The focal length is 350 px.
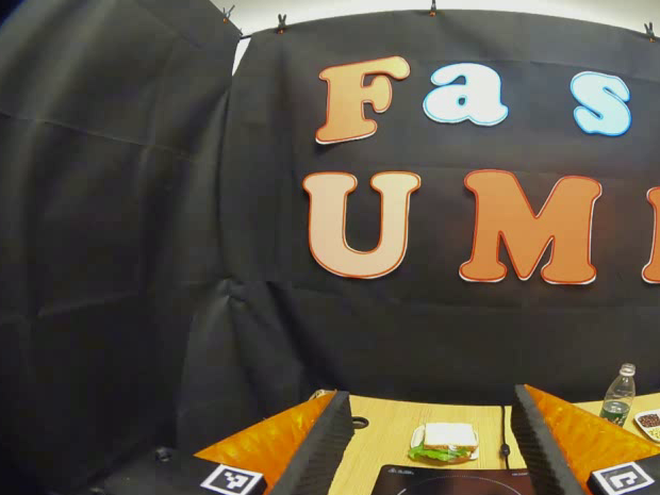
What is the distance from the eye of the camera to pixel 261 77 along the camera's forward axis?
97.9 centimetres

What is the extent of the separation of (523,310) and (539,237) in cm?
21.3

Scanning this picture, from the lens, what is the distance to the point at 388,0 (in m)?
0.92

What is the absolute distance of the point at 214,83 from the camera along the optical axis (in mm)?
910

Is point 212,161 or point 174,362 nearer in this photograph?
point 174,362

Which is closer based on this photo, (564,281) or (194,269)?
(564,281)

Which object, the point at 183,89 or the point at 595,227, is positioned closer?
the point at 595,227

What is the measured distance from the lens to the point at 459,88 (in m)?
0.78

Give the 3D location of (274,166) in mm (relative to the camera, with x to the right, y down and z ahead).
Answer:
(-178, -270, 997)

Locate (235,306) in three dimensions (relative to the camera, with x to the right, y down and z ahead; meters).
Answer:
(-0.279, 0.188, 0.951)

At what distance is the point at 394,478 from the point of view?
0.44 m

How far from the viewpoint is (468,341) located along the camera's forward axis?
803 millimetres

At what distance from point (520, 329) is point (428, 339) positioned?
24.4 centimetres

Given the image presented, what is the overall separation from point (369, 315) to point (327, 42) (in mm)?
972

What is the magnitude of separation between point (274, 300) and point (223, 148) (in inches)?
21.06

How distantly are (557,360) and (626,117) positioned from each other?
31.29 inches

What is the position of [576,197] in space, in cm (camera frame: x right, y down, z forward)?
(58.6, -14.0, 65.7)

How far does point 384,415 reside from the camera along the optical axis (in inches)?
28.58

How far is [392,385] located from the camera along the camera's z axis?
0.90m

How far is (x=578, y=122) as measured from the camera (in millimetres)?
656
